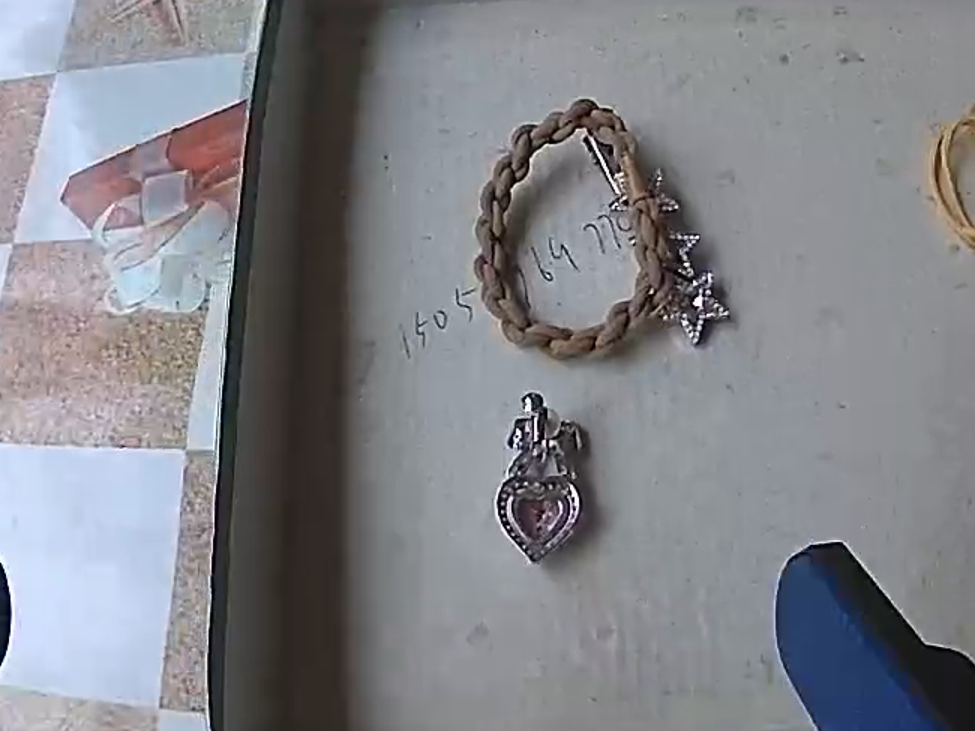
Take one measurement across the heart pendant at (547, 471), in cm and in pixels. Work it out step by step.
Physical size ~ 3.2 cm
Edges: (528, 561), (560, 417)
Size in pixels = sqrt((560 - 528)**2 + (561 - 417)**2) = 148 px
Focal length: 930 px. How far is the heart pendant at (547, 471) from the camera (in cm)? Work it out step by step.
Distance = focal length * physical size / size in pixels = 930 * 3.2 / 148 = 20.1 cm
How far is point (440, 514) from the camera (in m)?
0.196
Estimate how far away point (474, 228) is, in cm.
22.0
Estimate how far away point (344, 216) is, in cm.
23.5
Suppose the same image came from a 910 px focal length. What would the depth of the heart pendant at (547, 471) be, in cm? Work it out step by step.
Distance = focal length * physical size / size in pixels = 910 * 3.2 / 148 = 19.7 cm
